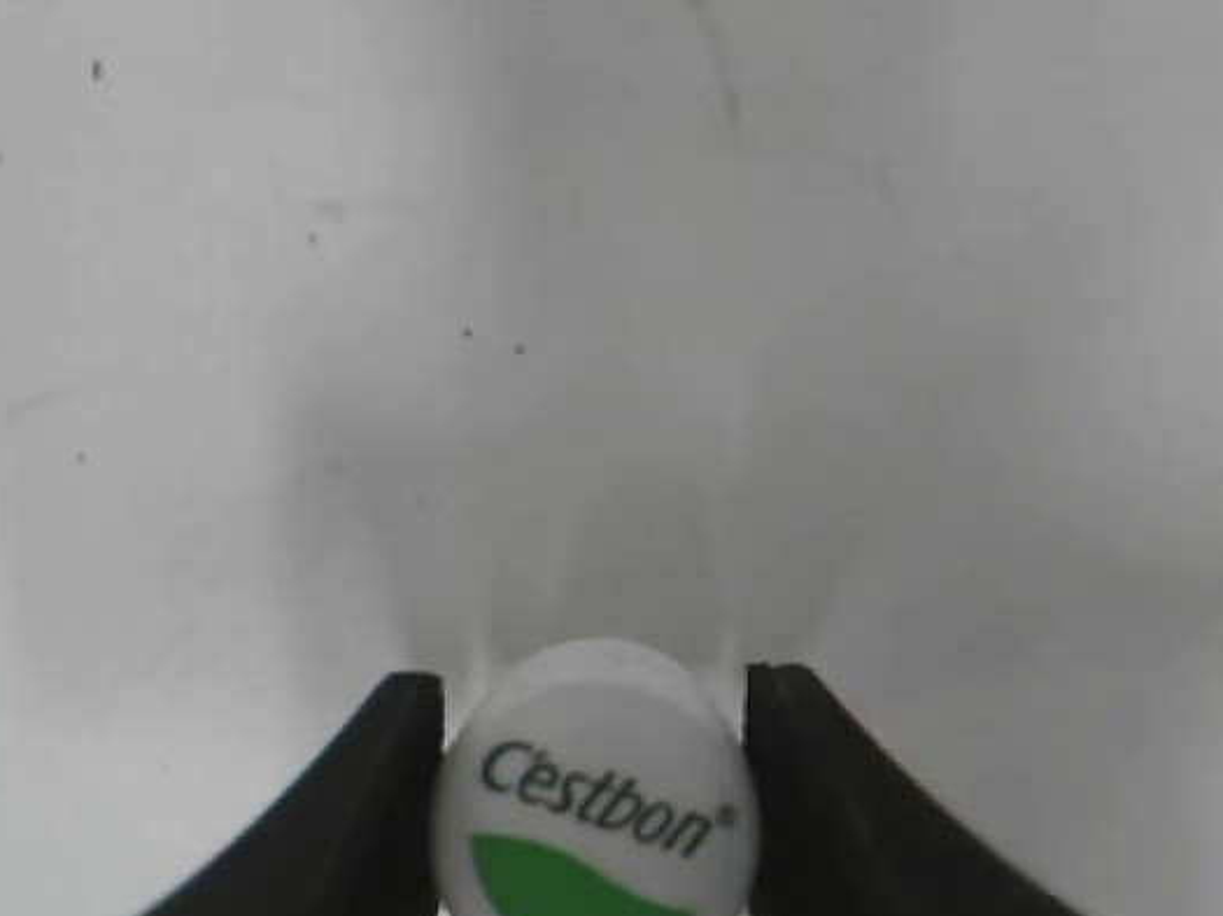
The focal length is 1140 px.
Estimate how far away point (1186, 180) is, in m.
0.12
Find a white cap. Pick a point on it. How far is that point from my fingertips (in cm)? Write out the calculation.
Where the fingertips would meet: at (597, 757), depth ≈ 12.1 cm
White cap: at (592, 821), depth ≈ 10.8 cm
Ahead = object depth - fingertip depth = 10.8 - 12.1 = -1.3 cm
Right of the fingertips ≈ 0.0 cm
Down from the fingertips ≈ 0.3 cm
Distance = sqrt(ahead^2 + right^2 + down^2) = sqrt((-1.3)^2 + 0.0^2 + 0.3^2) = 1.3 cm
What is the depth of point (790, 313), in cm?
11.8
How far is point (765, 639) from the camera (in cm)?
12.7
